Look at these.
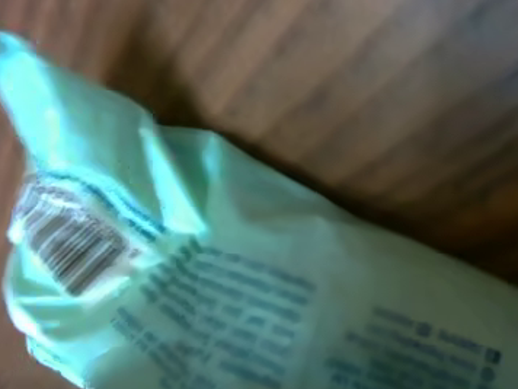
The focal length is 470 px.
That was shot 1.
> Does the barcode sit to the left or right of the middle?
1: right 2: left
2
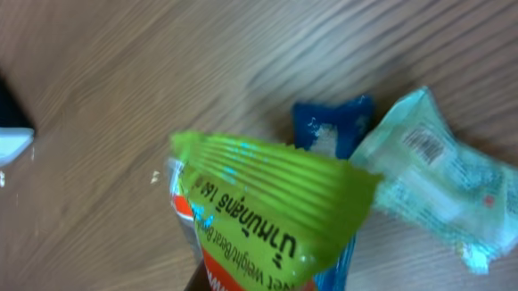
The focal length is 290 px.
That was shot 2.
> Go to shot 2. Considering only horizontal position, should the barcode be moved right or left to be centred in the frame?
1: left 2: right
1
